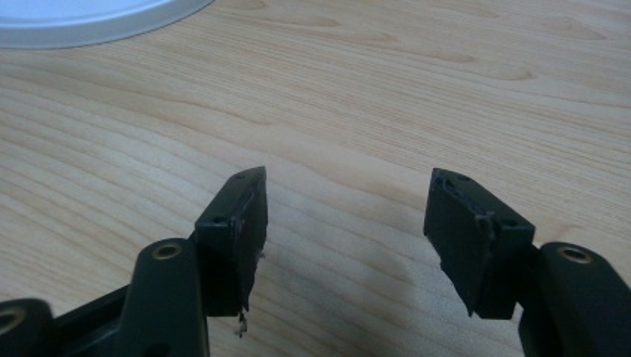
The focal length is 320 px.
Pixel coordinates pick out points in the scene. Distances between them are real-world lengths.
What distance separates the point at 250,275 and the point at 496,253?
0.057m

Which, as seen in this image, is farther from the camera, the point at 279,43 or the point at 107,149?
the point at 279,43

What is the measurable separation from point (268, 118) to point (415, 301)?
0.101 m

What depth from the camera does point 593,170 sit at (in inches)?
5.85

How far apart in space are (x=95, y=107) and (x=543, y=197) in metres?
0.209

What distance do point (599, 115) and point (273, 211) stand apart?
177 mm

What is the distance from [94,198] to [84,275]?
3.1 centimetres

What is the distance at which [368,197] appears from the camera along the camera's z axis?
134mm

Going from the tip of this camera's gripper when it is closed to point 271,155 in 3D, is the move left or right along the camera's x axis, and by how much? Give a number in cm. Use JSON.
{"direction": "left", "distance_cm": 2.8}

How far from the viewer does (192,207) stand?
0.417 feet

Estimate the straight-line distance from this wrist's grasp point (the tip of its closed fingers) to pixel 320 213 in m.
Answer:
0.019

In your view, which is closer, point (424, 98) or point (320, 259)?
point (320, 259)

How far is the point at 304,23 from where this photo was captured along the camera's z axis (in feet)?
0.663

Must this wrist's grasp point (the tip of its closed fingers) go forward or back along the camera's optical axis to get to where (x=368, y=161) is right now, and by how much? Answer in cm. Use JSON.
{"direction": "forward", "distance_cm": 3.2}

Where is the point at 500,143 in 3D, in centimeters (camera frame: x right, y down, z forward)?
(8.9, -1.7, 15.5)

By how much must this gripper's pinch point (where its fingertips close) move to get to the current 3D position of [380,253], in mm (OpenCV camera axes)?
(16, 22, 9)

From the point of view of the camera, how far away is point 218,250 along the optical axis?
2.76 inches

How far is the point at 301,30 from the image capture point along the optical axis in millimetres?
197

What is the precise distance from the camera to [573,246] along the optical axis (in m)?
0.067

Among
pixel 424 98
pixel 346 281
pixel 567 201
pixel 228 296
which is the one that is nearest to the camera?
pixel 228 296

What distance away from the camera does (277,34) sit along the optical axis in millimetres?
193

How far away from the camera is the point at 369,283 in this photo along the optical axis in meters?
0.115

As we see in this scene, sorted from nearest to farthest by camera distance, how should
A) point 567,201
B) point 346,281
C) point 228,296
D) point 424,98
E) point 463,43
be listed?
point 228,296
point 346,281
point 567,201
point 424,98
point 463,43

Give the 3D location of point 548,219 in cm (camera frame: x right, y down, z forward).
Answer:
(9.7, 1.7, 13.3)

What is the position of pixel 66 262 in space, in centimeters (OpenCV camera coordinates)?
(-8.7, 3.0, 11.3)

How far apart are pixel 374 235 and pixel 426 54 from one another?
124 mm
